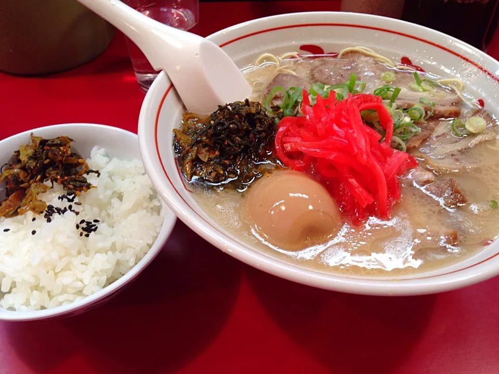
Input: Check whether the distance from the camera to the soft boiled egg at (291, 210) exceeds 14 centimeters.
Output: yes
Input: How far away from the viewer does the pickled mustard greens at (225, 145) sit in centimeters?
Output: approximately 29.8 centimeters
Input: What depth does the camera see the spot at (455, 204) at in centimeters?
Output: approximately 29.2 centimeters
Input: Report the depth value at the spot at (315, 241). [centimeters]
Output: approximately 27.2 centimeters
